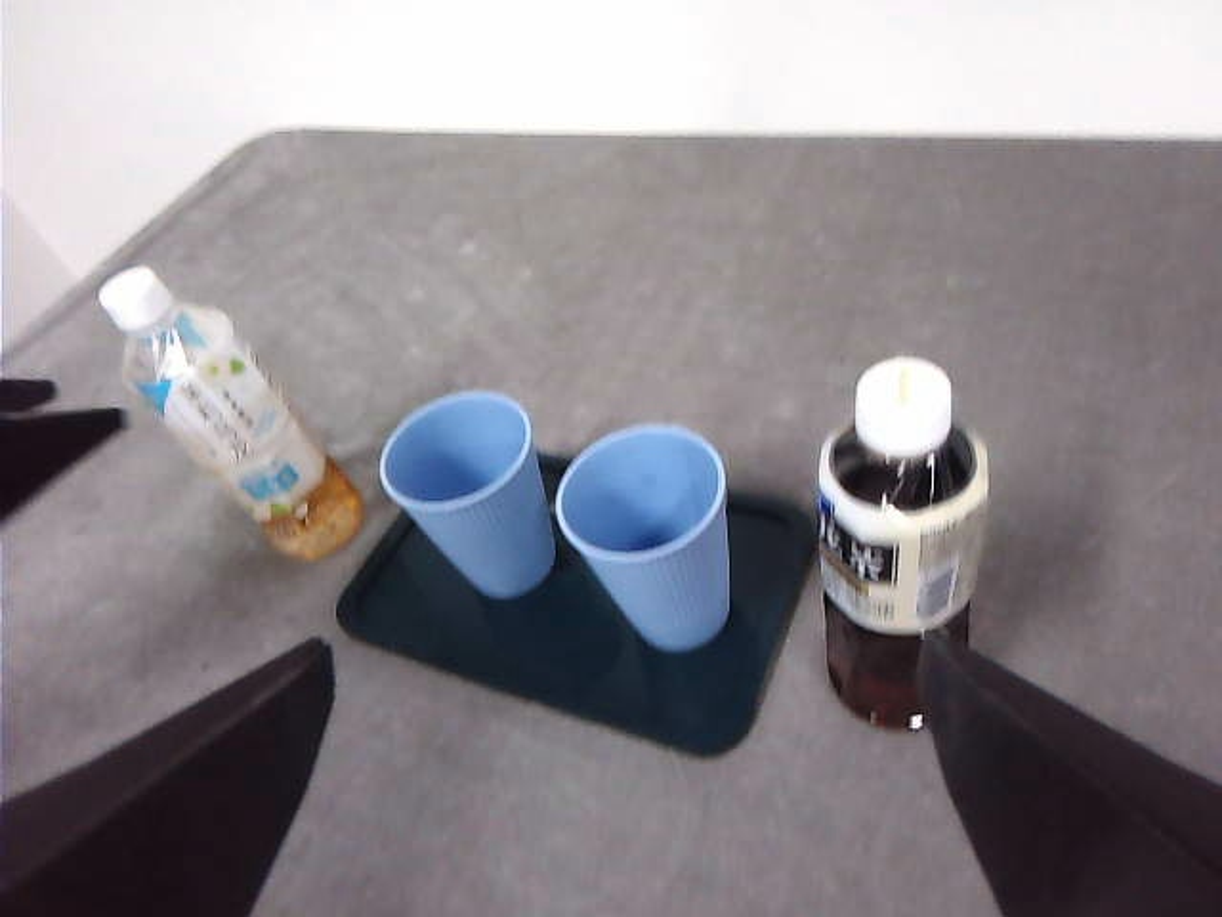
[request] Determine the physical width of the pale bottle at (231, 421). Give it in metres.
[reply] Probably around 0.058 metres.
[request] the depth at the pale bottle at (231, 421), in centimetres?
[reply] About 47.4 centimetres from the camera.
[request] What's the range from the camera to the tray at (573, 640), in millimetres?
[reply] Roughly 483 millimetres from the viewpoint.
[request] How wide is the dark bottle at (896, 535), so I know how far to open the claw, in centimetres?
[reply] The dark bottle at (896, 535): about 5.9 centimetres.
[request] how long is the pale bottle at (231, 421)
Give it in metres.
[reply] About 0.206 metres, I think.
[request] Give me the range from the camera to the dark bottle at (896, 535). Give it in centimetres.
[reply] 30.1 centimetres, roughly.
